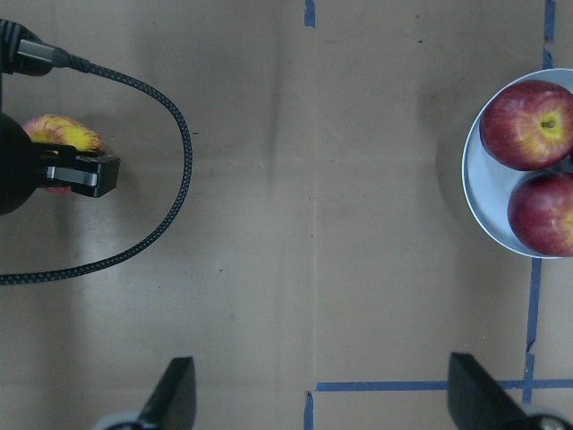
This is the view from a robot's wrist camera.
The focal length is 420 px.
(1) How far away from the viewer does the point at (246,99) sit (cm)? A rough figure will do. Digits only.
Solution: 41
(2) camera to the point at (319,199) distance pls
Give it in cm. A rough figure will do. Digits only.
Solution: 42
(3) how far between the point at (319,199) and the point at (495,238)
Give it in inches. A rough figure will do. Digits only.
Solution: 7
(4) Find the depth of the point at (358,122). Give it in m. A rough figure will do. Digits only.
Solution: 0.42
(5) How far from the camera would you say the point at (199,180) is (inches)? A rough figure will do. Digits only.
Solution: 17
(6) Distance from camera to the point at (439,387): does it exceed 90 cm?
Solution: Nope
